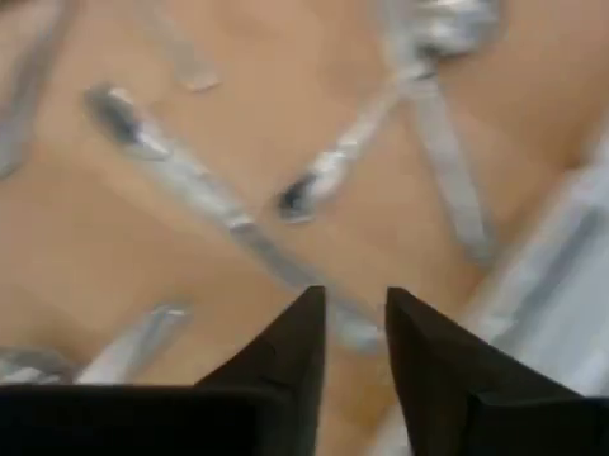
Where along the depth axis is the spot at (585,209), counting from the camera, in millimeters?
209 millimeters
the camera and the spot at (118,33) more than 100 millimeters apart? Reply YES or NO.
YES
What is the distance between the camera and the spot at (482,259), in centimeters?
23.0 centimeters
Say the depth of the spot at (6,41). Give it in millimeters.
225 millimeters
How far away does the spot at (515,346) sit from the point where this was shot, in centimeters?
21.5 centimeters
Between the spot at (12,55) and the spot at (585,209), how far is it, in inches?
12.5 inches
